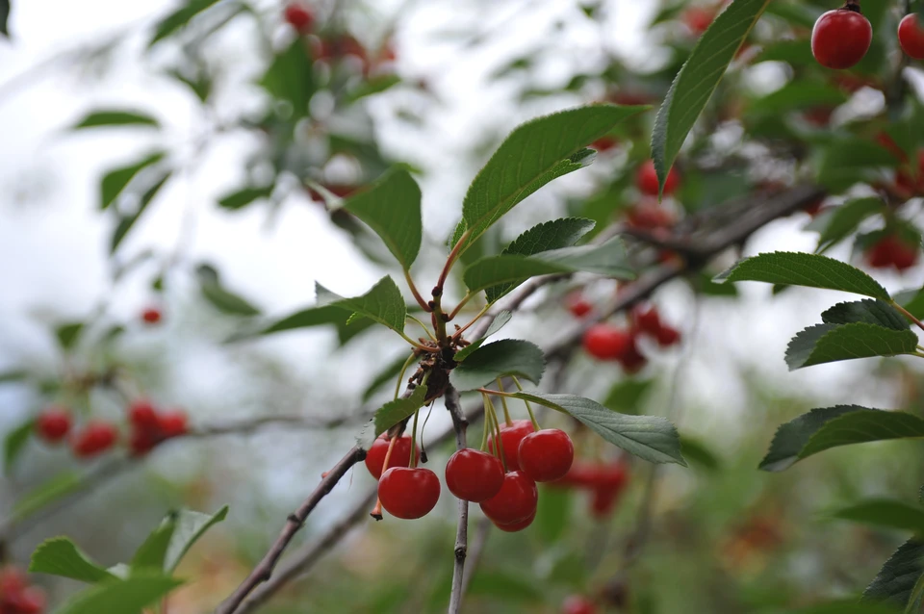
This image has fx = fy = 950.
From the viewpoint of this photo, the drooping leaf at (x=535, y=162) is 0.271 m away.
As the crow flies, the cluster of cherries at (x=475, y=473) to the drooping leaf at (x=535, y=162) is 0.095 m.
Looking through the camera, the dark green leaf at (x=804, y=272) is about 0.297 m away.
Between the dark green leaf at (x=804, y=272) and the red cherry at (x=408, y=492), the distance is 0.141 m.
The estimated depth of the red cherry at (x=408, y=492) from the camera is 0.296 m.
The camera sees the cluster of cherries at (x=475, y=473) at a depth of 0.289 m.
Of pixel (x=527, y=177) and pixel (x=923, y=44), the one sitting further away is pixel (x=923, y=44).
